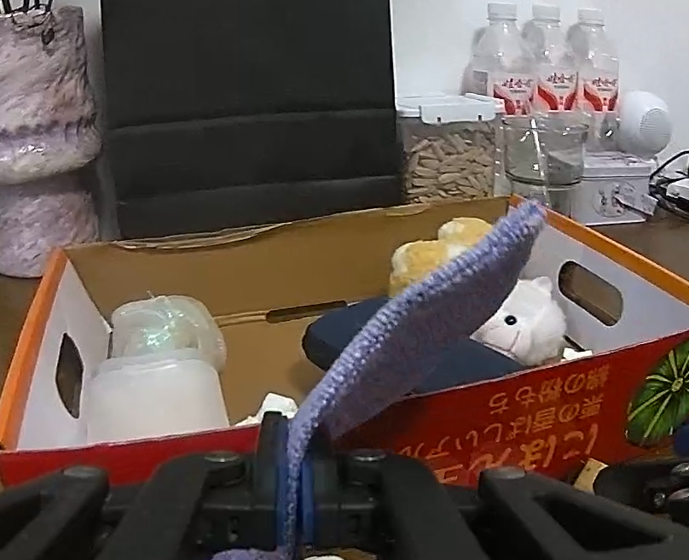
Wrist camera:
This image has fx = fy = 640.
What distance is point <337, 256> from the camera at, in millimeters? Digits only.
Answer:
447
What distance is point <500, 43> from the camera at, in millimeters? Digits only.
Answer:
645
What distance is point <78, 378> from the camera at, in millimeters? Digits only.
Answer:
312
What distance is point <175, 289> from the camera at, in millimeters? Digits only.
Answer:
422
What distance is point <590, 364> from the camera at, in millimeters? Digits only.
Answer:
245
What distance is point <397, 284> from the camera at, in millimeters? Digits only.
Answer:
402
